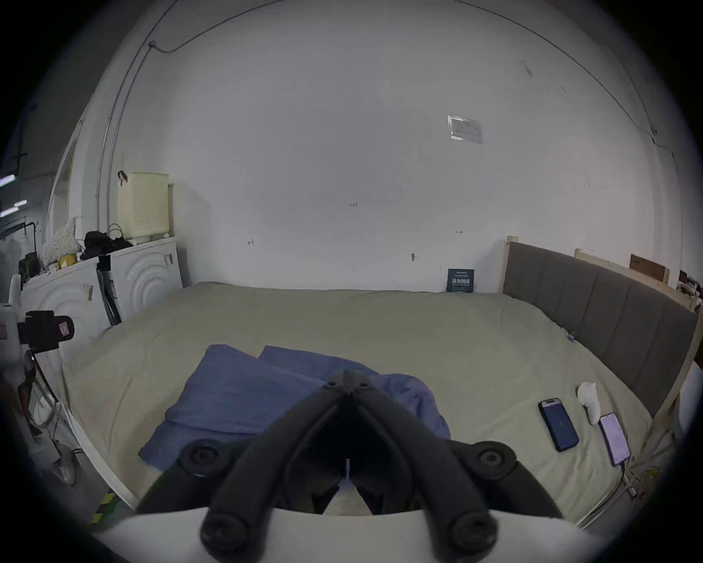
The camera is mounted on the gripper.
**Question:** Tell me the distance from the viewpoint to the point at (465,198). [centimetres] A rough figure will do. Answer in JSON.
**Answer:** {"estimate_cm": 101}

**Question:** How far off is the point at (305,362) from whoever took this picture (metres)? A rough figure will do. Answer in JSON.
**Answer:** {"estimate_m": 0.52}

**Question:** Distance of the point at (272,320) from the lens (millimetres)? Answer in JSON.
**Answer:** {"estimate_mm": 764}

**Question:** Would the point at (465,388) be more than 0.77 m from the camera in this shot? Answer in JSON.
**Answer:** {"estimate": false}

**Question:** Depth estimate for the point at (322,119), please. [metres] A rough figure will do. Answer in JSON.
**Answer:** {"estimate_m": 0.94}

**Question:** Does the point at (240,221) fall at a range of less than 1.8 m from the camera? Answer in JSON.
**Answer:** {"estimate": true}

